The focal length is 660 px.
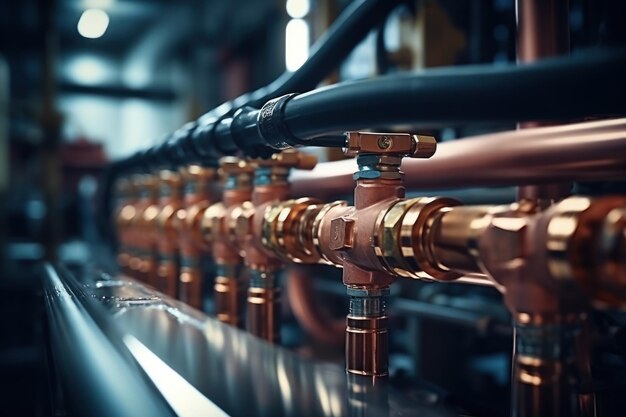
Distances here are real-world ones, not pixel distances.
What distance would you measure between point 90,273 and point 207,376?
1.59ft

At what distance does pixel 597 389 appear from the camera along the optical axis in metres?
0.45

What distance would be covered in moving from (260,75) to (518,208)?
1906 millimetres

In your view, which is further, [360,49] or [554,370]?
[360,49]

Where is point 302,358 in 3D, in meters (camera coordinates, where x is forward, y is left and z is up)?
(0.50, 0.01, -0.11)

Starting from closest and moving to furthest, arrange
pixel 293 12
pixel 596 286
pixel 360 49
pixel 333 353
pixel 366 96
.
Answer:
pixel 596 286
pixel 366 96
pixel 333 353
pixel 360 49
pixel 293 12

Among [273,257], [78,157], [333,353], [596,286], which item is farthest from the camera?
[78,157]

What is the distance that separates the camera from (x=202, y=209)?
0.75 metres

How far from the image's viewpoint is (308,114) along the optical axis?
40 centimetres

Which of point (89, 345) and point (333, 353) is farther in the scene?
point (333, 353)

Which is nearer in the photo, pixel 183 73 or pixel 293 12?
pixel 293 12

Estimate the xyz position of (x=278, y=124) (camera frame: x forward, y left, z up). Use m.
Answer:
(0.43, 0.02, 0.05)

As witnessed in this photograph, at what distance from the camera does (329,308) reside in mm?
1169

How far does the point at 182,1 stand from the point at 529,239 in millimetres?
1972

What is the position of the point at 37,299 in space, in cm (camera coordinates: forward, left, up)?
(85, 35, -12)

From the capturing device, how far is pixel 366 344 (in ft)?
1.43

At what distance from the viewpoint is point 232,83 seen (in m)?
2.17

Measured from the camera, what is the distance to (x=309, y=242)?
1.57 feet

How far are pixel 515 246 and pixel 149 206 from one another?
2.65 ft

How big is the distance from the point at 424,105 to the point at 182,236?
54 centimetres

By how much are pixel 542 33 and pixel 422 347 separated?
61cm

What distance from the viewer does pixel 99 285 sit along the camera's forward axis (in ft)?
2.39

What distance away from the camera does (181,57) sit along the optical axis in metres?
2.25
